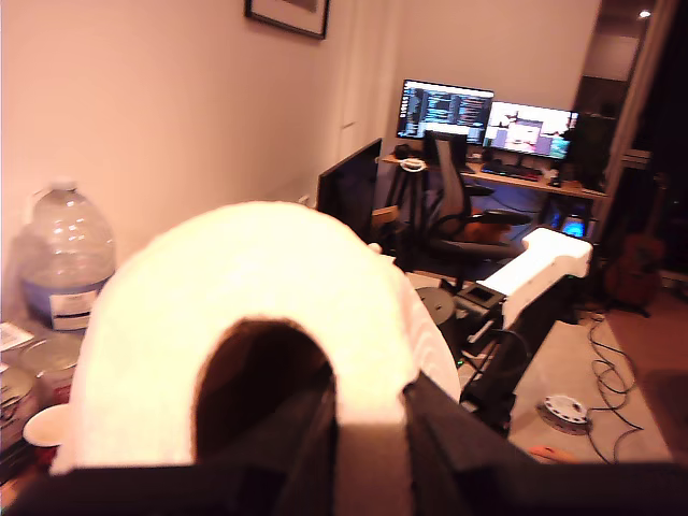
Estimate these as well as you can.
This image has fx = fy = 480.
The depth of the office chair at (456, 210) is 105.2 in.
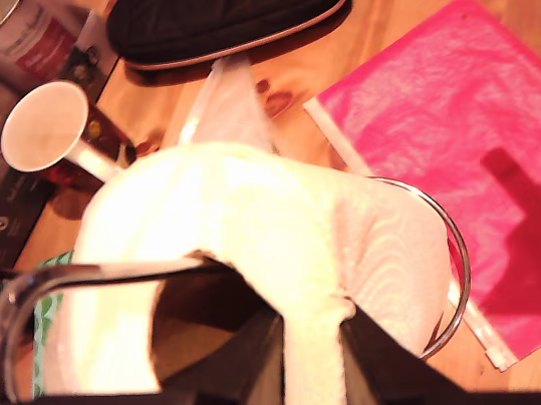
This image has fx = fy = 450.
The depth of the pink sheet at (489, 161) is 13.2 in.
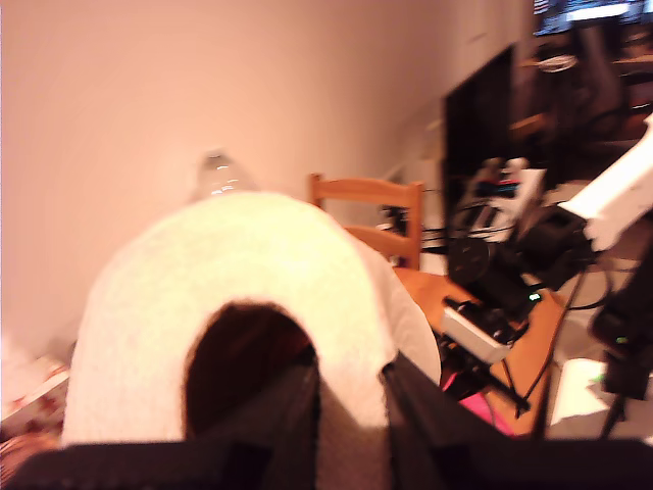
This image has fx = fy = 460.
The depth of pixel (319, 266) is 4.0 in.
